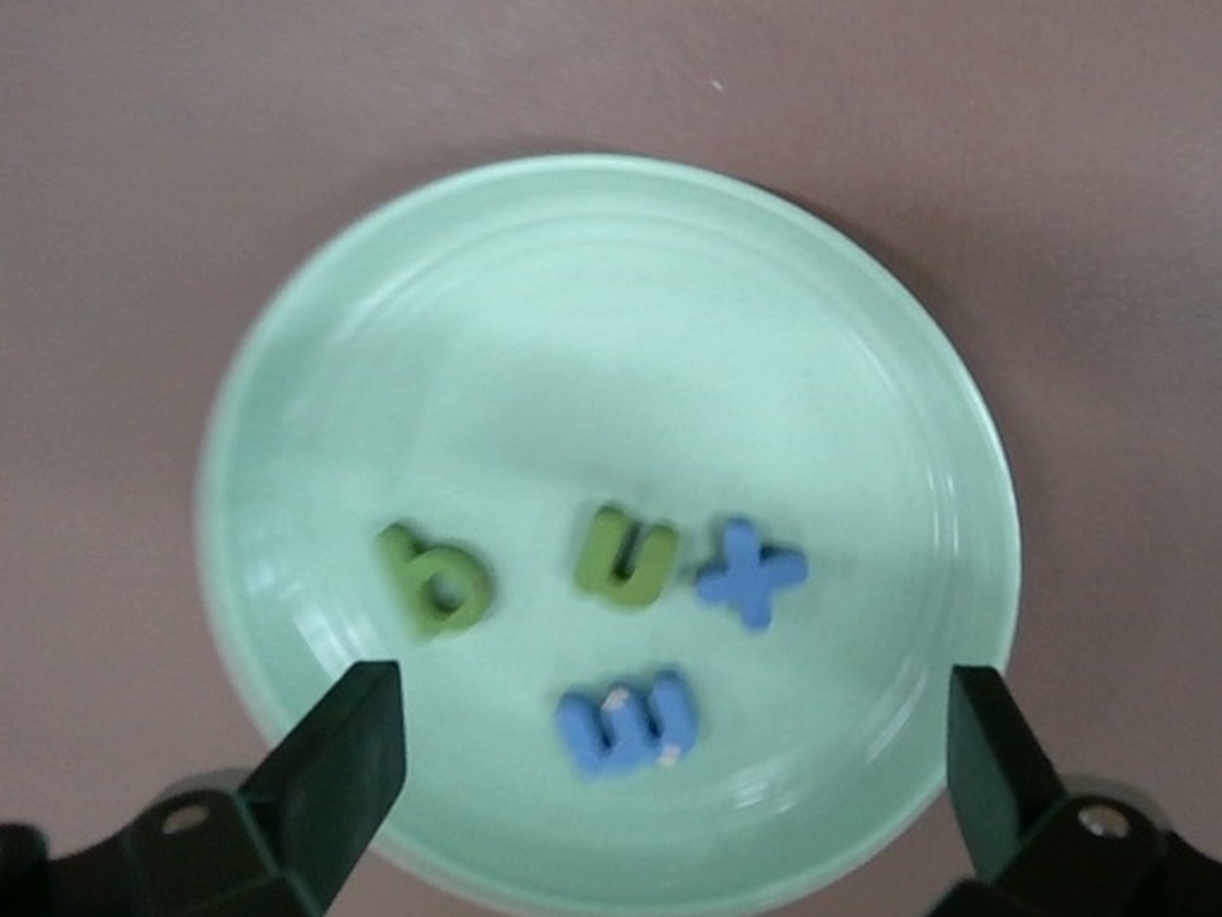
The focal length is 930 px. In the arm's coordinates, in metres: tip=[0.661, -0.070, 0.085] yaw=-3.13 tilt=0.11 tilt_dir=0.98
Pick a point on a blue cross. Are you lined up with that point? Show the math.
Blue cross: pixel (750, 576)
Where the gripper would land: (714, 546)
Gap right in the image: about 0.010 m
Gap up in the image: about -0.006 m
Image right, in the arm's axes = (cos(yaw), sin(yaw)) = (cos(-3.13), sin(-3.13)) = (-1.000, -0.012)
Image up, in the arm's axes = (-sin(yaw), cos(yaw)) = (0.012, -1.000)
Move = gap right * image right + gap up * image up = 0.010 * (-1.000, -0.012) + (-0.006) * (0.012, -1.000) = (-0.010, 0.006) m
Target = tip + move = (0.661, -0.070) + (-0.010, 0.006) = (0.651, -0.064) m
Distance to move = sqrt((-0.010)^2 + 0.006^2) = 0.012 m
Lined up (within 0.02 m)? 0.012 < 0.02, so yes
